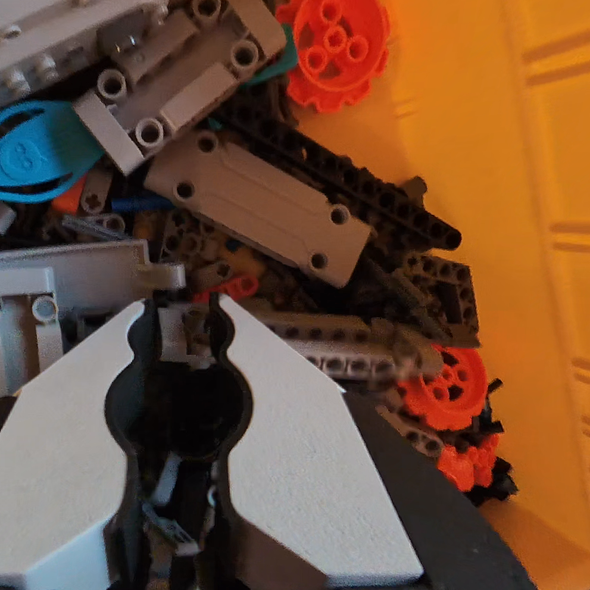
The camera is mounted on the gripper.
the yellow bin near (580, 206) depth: 15.4 centimeters
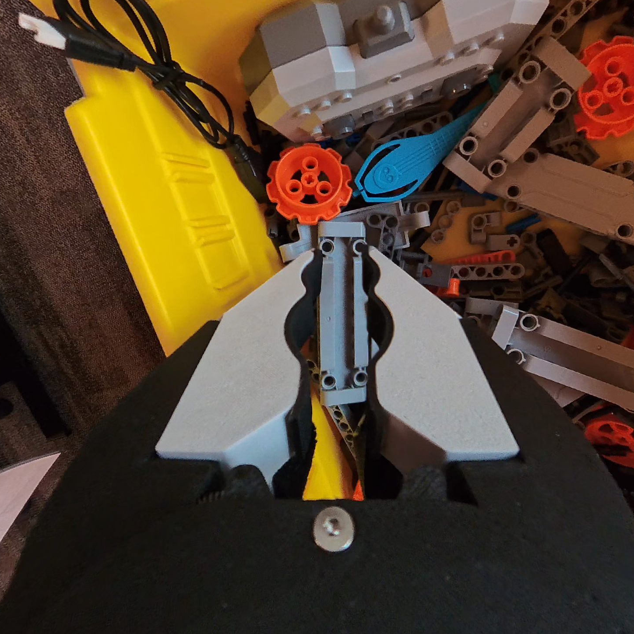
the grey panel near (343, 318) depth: 15.5 centimeters
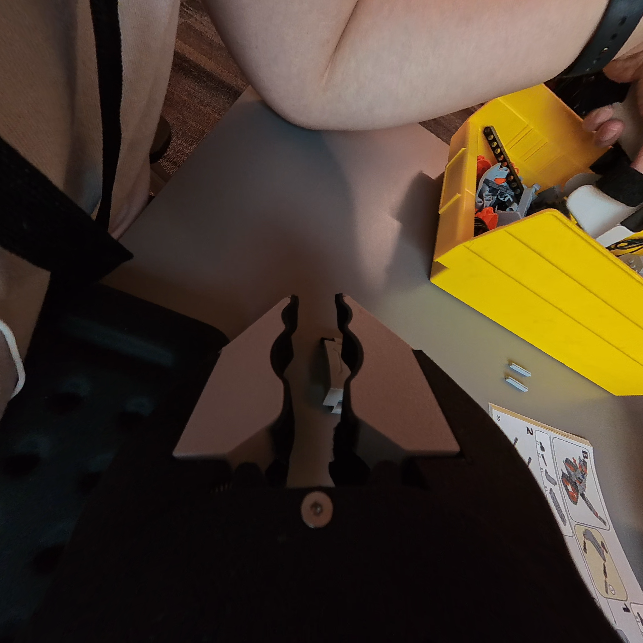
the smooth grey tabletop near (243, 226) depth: 18.7 centimeters
